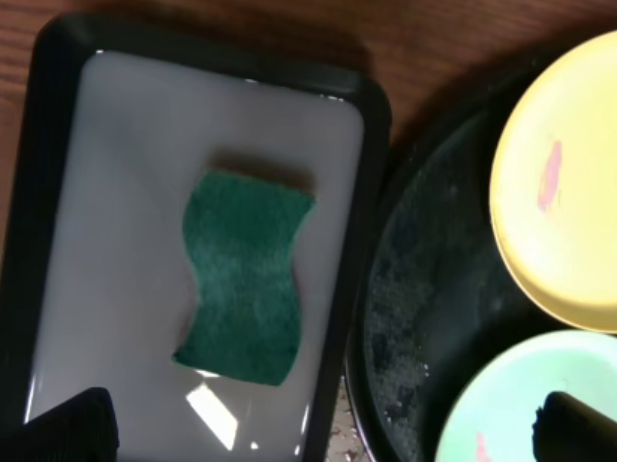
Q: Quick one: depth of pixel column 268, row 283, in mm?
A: 275mm.
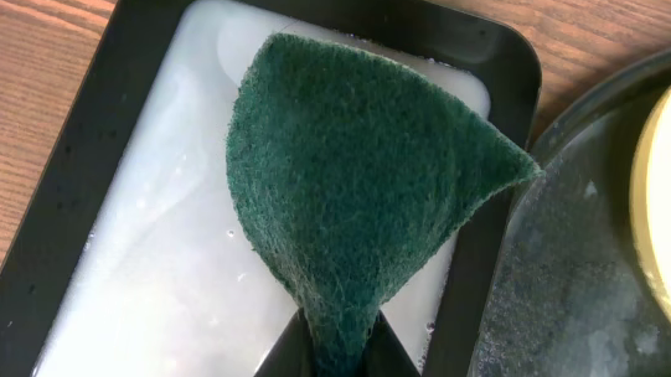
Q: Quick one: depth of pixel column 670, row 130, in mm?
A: 198mm.
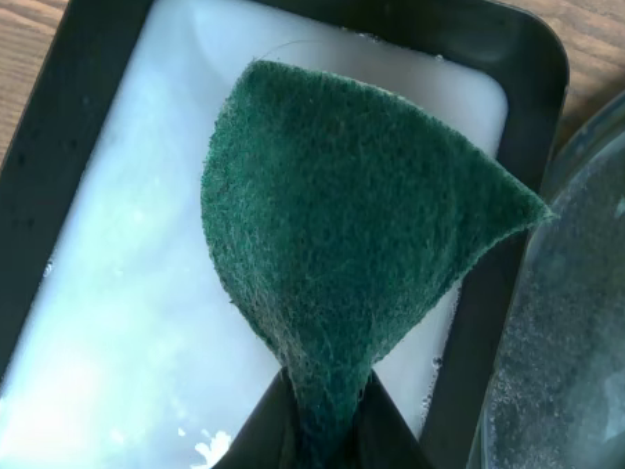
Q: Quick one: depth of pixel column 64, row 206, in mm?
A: 192mm.
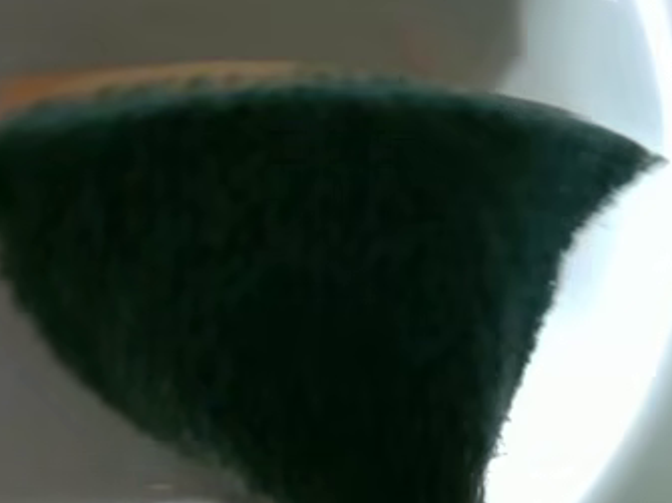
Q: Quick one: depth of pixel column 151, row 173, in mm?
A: 75mm.
